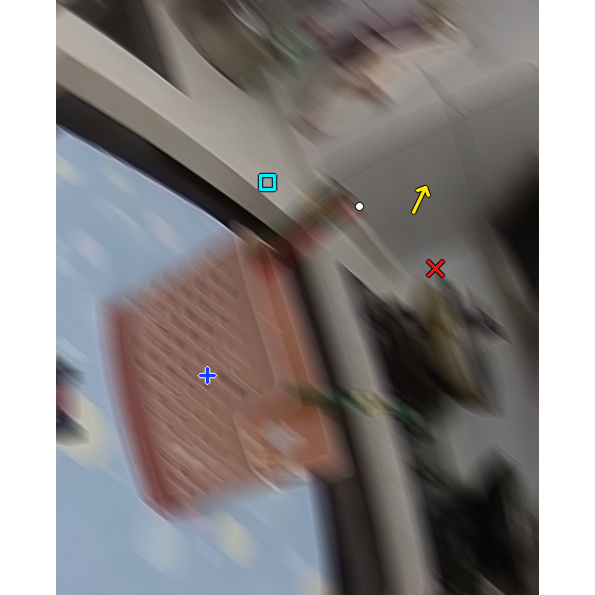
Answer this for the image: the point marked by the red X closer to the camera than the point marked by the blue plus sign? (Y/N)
N.

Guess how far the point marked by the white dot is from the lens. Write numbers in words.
One hundred fourteen centimetres.

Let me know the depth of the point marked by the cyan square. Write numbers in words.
Eighty-two centimetres.

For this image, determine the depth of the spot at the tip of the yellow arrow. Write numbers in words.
One hundred fourteen centimetres.

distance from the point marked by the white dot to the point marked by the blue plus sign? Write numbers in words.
Eighty-five centimetres.

